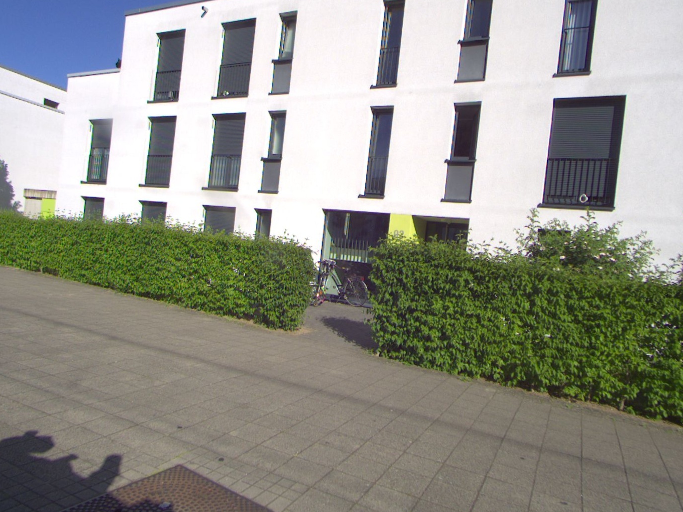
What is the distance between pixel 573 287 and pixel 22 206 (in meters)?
26.4

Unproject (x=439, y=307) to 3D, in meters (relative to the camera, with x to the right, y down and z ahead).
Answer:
(1.29, 0.66, 6.50)

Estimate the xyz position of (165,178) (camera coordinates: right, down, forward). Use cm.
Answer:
(-611, -256, 1696)

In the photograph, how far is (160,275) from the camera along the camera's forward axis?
1008 centimetres

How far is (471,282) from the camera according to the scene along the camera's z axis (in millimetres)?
6476

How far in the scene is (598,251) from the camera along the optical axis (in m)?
6.80

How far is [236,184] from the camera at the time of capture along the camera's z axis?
1564 cm

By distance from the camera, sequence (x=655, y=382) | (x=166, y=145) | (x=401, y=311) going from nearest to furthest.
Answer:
(x=655, y=382), (x=401, y=311), (x=166, y=145)

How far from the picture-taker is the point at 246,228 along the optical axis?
49.0ft

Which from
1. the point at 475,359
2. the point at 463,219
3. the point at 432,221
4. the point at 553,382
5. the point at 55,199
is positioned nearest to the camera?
the point at 553,382

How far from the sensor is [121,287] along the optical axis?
35.8 ft

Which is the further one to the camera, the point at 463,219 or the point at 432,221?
the point at 432,221

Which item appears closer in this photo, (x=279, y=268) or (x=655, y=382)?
(x=655, y=382)

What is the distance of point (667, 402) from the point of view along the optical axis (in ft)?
17.6

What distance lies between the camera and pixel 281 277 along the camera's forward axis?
810 centimetres

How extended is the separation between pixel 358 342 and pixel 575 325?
10.9 ft

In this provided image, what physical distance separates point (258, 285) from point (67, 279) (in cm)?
684

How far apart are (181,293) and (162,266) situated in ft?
2.47

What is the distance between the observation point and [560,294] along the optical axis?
5930 millimetres

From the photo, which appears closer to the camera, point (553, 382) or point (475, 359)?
point (553, 382)

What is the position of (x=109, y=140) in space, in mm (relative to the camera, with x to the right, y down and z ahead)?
(-8733, -4201, 18375)

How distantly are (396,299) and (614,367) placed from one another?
2764 mm

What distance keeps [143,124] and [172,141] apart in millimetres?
1409
